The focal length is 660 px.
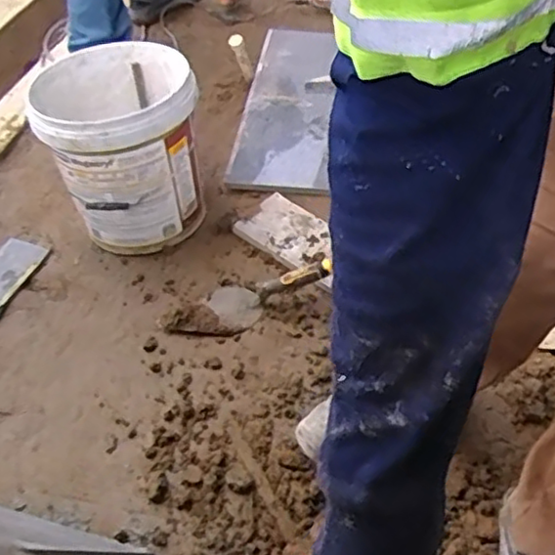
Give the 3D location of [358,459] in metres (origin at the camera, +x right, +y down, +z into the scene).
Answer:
(0.039, 0.088, 0.325)

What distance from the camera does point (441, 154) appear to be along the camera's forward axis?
290 mm

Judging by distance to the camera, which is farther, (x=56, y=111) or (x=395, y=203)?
(x=56, y=111)

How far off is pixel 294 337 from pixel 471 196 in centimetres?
89.4

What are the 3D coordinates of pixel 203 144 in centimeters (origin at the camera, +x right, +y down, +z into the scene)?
(-17.0, -31.1, 154.1)

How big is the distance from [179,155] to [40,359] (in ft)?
1.45

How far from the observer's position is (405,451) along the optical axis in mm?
316

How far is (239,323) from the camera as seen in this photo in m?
1.20

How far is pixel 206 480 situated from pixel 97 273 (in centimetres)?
50.4

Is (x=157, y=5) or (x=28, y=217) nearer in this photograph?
(x=28, y=217)

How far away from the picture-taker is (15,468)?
1075 mm

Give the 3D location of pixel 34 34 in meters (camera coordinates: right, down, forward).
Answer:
(-0.818, -0.822, 2.256)

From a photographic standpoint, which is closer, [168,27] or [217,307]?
[217,307]

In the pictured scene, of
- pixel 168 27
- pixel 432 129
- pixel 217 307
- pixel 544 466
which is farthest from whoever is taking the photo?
pixel 168 27

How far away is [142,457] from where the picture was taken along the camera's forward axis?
41.34 inches

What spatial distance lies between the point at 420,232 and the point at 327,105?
1345mm

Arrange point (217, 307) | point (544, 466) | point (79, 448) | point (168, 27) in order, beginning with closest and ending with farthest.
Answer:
point (544, 466) < point (79, 448) < point (217, 307) < point (168, 27)

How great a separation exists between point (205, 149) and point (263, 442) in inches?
29.40

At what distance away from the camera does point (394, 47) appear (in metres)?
0.26

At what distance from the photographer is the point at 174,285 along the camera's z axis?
4.171 feet

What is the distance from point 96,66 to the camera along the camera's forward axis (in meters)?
1.30

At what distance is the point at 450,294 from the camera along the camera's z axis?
11.98 inches

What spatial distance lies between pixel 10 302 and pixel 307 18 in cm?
110.4
